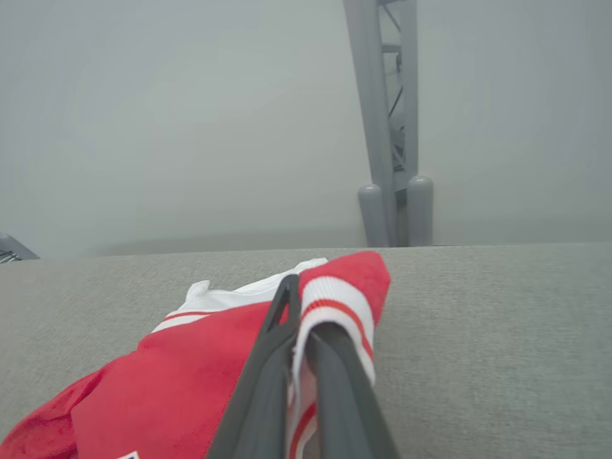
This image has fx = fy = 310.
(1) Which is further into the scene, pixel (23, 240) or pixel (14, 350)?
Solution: pixel (23, 240)
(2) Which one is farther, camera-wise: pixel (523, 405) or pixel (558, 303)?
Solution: pixel (558, 303)
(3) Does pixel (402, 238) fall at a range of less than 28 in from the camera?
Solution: yes
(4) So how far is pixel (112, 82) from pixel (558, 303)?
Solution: 22.0 in
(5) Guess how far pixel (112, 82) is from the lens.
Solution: 17.7 in
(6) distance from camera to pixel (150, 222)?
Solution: 25.3 in
